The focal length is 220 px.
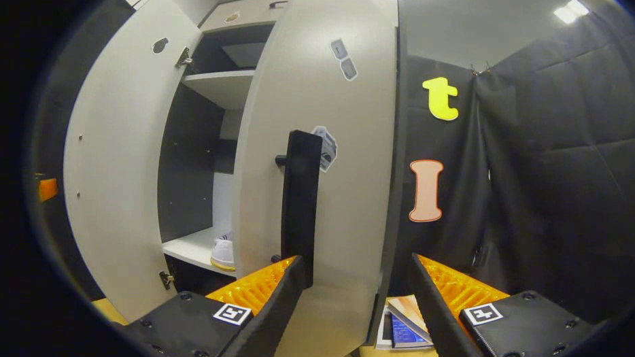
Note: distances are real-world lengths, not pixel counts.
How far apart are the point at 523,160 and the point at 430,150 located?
42.2 cm

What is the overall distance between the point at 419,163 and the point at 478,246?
1.753 ft

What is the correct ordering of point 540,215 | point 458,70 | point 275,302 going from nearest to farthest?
point 275,302 < point 540,215 < point 458,70

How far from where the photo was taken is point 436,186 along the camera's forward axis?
0.85 metres

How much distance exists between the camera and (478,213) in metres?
0.76

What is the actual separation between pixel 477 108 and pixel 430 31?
2.136 feet

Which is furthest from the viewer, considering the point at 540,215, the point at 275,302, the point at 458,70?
the point at 458,70

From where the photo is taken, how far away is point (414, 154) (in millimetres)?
873

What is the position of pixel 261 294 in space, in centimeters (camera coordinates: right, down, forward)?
(-3.3, 7.0, 10.0)

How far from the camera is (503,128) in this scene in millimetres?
637

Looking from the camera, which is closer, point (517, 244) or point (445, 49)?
point (517, 244)

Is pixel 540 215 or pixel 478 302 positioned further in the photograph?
pixel 540 215

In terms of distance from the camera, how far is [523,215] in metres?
0.52

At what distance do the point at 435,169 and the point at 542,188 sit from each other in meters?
0.48

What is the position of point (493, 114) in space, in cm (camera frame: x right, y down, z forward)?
(77.0, -32.1, 68.9)

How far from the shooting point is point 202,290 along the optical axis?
512 mm

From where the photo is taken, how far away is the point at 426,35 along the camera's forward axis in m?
0.90

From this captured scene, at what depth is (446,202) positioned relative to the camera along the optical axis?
2.739 feet

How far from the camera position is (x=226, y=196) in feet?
1.99

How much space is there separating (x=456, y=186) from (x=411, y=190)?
0.713 feet

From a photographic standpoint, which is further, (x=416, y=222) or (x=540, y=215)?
(x=416, y=222)

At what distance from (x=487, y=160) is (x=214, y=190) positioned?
1.09 m

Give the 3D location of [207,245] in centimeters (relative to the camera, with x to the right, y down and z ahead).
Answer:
(-27.8, 18.4, 46.3)
